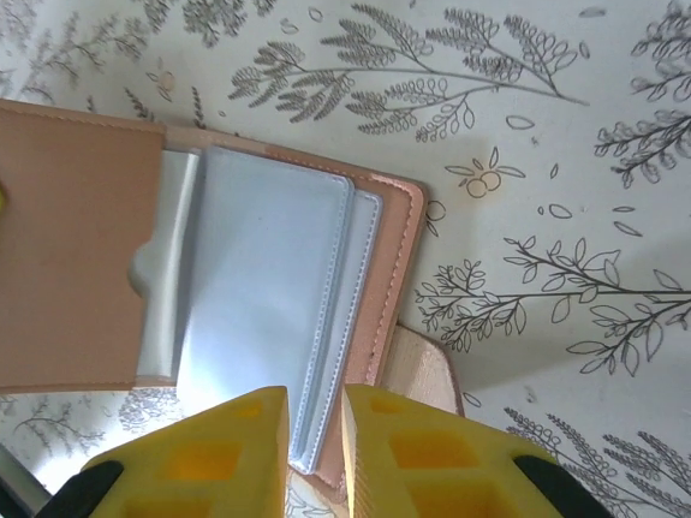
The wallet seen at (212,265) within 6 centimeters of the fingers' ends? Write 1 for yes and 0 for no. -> 0
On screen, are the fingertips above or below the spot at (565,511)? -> above
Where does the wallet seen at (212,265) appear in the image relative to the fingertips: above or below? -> above
